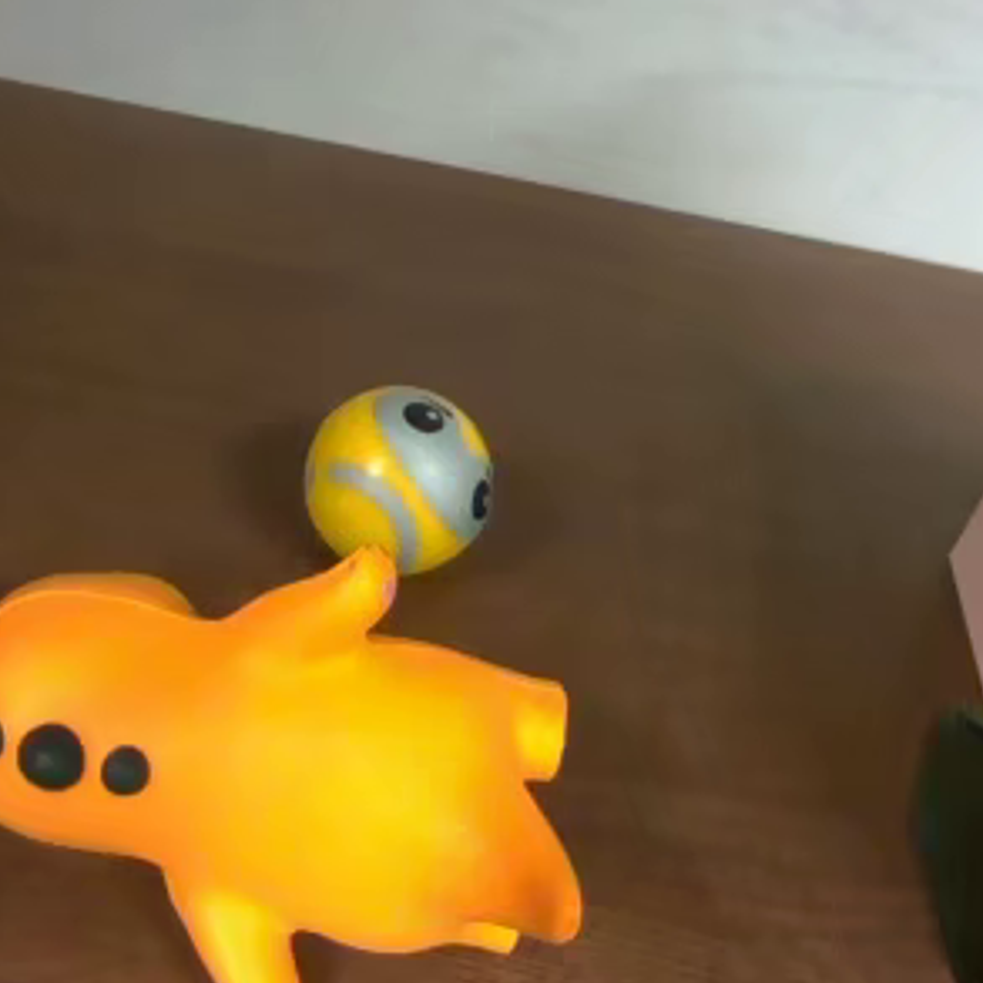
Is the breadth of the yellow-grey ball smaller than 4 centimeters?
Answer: No.
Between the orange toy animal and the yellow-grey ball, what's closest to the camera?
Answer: That's the orange toy animal.
